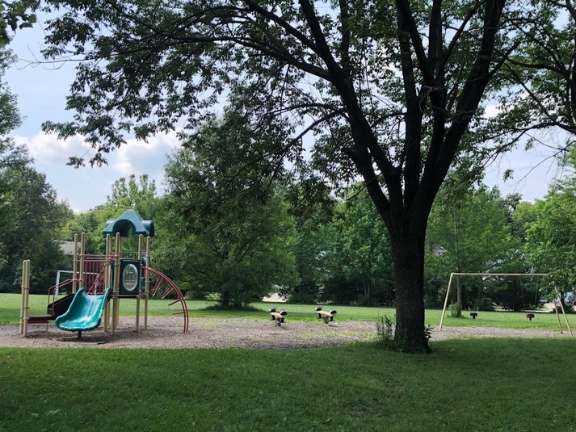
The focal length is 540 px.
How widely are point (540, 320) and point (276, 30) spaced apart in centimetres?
2368

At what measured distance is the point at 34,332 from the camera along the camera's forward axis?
14.0m

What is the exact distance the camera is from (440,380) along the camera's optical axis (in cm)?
804

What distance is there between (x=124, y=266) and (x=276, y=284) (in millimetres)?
16173

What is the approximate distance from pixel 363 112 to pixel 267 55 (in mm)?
2445

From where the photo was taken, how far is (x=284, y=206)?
27.9 metres

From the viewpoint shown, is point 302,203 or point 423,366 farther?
point 302,203

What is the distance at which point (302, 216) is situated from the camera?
13.2 meters

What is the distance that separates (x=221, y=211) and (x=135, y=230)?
5003 millimetres

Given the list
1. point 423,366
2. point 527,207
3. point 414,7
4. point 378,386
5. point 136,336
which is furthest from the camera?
point 527,207

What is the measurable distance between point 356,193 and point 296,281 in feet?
65.6

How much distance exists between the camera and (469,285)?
36231 mm

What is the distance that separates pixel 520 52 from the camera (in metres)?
13.1

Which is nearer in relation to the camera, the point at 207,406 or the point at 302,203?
the point at 207,406

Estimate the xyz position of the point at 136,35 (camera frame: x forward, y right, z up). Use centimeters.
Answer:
(1043, -292, 347)

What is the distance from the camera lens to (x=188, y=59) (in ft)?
37.9

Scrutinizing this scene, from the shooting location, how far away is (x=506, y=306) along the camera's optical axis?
4703 cm

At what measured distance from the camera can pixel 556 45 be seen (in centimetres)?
1142

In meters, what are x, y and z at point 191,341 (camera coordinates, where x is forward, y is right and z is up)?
(12.80, -2.29, -2.98)

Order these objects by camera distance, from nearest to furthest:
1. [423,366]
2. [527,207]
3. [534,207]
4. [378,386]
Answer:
[378,386] → [423,366] → [534,207] → [527,207]

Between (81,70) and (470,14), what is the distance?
7154 millimetres

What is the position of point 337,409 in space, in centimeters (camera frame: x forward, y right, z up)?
(624, 58, -226)

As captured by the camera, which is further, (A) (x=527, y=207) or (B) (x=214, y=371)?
(A) (x=527, y=207)
